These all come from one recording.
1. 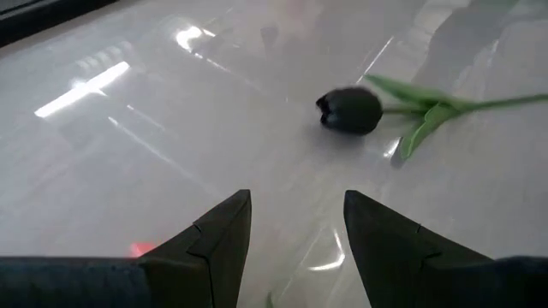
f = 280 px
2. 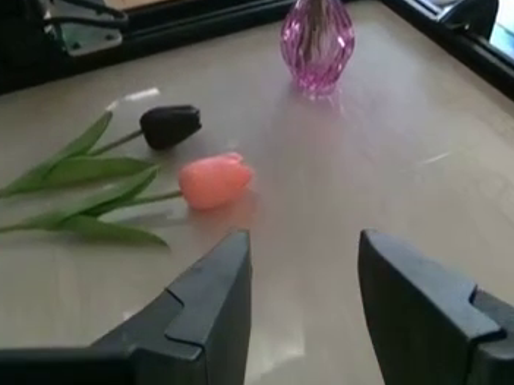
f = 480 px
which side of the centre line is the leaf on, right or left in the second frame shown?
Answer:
left
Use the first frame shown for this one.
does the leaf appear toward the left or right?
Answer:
right
